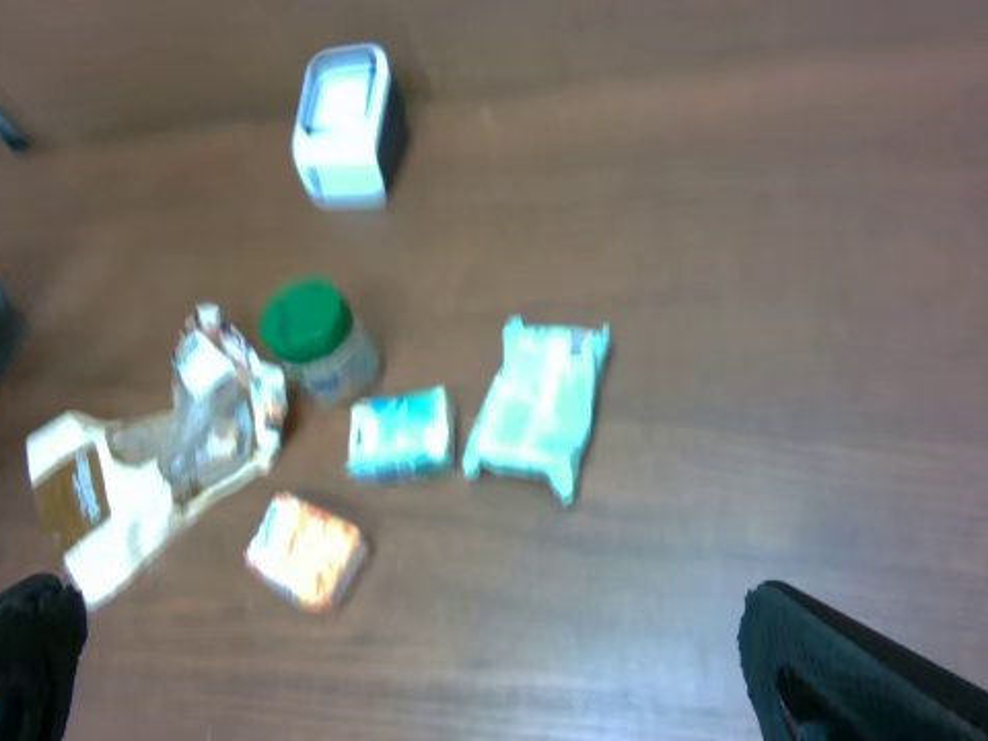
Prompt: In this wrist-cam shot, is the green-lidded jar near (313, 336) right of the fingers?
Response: No

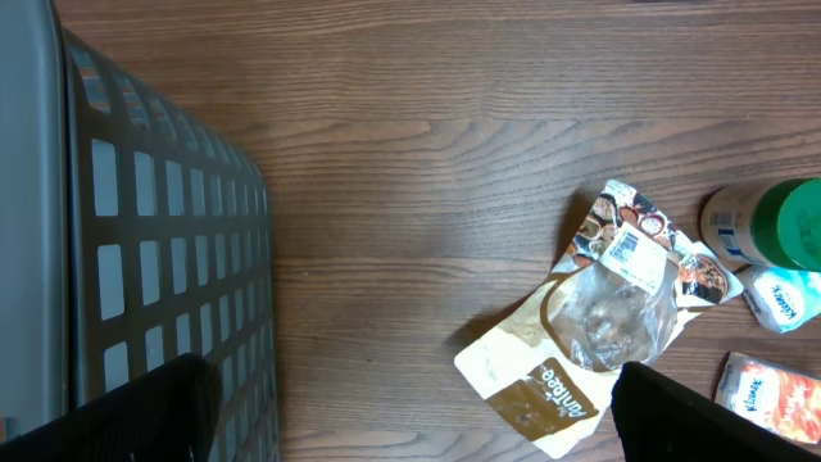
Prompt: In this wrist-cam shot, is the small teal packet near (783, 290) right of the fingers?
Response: Yes

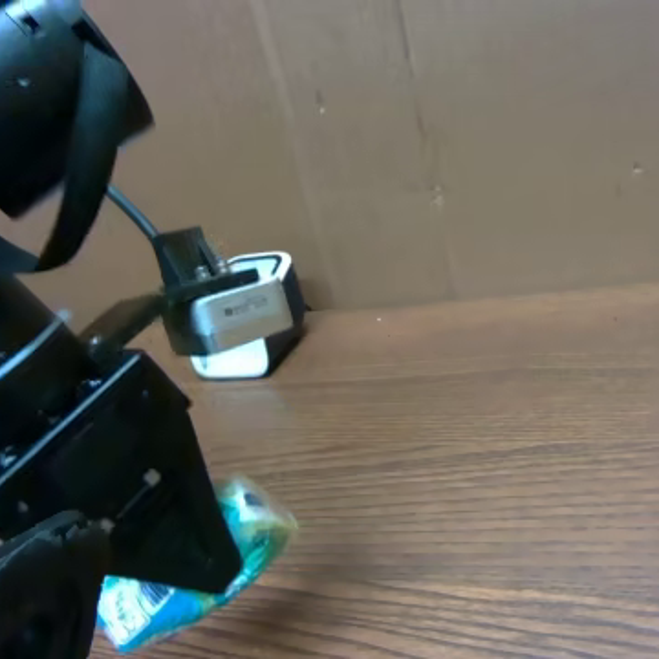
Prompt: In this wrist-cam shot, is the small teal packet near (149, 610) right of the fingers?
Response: No

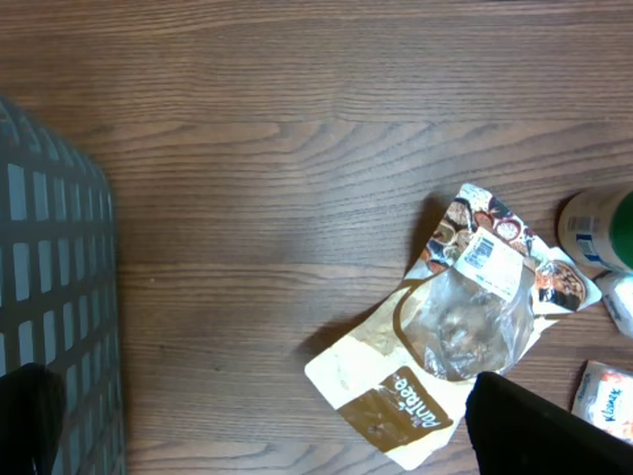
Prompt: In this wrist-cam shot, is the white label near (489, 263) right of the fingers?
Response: Yes

